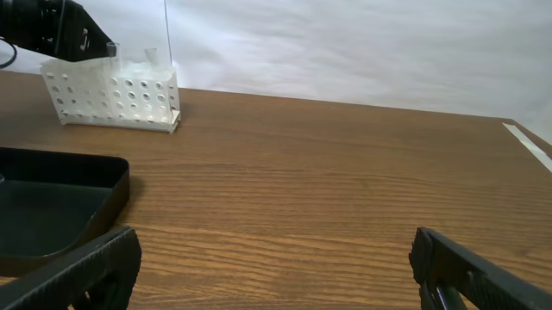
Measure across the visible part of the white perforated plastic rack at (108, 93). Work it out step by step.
True size: about 19.0 cm
Edge pixels: (52, 102), (177, 89)
Size in the image = sqrt((177 - 52)^2 + (102 - 89)^2) = 126 px
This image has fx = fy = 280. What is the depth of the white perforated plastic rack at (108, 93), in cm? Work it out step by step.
Depth = focal length * true size / size in the image = 280 * 19.0 / 126 = 42.2 cm
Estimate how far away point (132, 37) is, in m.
0.553
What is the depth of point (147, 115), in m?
0.447
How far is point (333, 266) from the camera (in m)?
0.286
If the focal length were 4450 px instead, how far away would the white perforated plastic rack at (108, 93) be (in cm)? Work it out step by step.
Depth = focal length * true size / size in the image = 4450 * 19.0 / 126 = 671.0 cm
